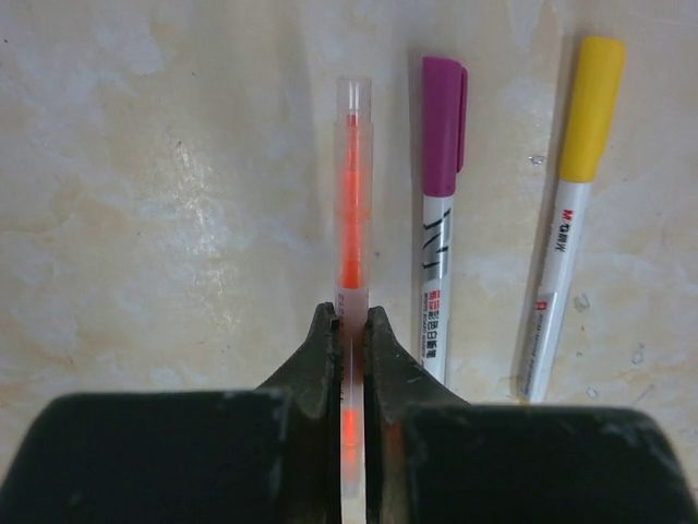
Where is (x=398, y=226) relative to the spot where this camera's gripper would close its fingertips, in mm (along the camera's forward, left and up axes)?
(4, -15, 32)

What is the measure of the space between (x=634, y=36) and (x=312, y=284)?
132 millimetres

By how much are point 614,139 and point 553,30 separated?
4.1 cm

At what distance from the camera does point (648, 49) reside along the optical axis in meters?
0.13

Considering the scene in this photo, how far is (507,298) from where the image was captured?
0.542 feet

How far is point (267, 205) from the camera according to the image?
15.1 centimetres

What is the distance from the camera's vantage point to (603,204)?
14.9 centimetres

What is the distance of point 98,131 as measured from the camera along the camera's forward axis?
14.1 cm

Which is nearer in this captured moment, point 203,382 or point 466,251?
point 466,251

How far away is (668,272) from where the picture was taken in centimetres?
16.0

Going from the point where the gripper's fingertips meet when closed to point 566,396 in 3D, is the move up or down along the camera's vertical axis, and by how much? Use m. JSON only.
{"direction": "down", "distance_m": 0.039}

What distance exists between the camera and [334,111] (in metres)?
0.14

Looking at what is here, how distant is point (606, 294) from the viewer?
0.16 metres

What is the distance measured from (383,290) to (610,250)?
85mm

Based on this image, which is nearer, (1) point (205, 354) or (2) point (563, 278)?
(2) point (563, 278)

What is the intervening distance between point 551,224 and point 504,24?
68 millimetres

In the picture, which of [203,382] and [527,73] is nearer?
[527,73]

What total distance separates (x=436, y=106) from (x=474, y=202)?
3.8 centimetres

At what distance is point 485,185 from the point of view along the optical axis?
14.7 cm

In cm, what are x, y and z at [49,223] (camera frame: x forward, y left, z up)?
(15.5, 11.2, 1.4)

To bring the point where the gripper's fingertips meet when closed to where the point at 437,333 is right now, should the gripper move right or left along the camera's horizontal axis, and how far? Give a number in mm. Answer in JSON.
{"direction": "right", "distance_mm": 30}

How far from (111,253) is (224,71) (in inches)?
3.16

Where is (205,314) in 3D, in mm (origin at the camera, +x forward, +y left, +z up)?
(170, 59, -21)

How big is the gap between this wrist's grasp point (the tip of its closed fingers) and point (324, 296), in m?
0.02

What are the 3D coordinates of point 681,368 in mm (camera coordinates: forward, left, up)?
(178, -138, -45)
